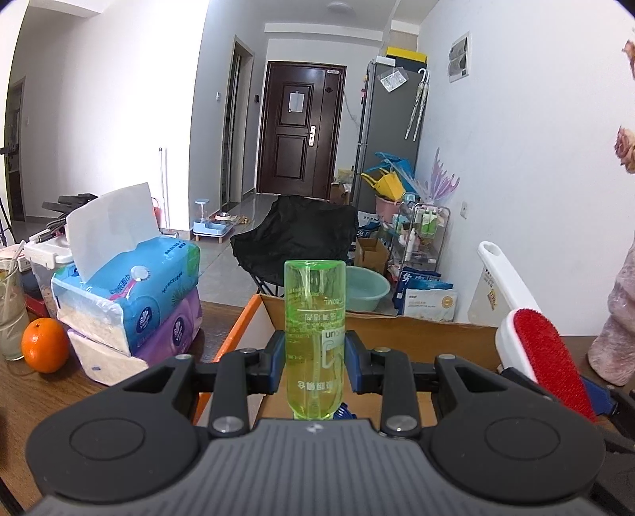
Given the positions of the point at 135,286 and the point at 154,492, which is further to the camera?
the point at 135,286

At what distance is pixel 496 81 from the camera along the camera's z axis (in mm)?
1104

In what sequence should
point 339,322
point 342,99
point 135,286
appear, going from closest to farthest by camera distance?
point 339,322, point 135,286, point 342,99

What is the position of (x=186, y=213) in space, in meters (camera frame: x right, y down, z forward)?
(-1.146, -0.450, 2.417)

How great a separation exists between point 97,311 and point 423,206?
1784mm

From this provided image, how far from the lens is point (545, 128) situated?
0.783m

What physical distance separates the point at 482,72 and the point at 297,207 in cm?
134.9

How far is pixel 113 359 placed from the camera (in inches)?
8.15

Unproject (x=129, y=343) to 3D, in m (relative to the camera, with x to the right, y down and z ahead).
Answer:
(-0.147, 0.062, 0.194)

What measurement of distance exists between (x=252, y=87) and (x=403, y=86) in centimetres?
215.3

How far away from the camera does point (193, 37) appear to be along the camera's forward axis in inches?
69.26

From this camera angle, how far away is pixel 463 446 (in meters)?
0.048

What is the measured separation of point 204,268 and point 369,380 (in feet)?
7.121

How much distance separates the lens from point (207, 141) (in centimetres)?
253.2

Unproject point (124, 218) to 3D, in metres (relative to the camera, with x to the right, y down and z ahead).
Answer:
(-0.175, -0.042, 0.228)

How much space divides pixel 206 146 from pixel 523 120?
2.569 meters

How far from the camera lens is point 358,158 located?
103.64 inches

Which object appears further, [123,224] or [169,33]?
[169,33]

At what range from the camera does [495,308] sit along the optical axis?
1086mm

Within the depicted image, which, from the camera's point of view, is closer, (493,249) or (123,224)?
(123,224)

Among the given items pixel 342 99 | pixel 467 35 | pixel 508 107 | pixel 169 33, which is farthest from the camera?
pixel 342 99

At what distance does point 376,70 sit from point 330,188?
2.241 meters

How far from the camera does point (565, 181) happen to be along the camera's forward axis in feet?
2.326
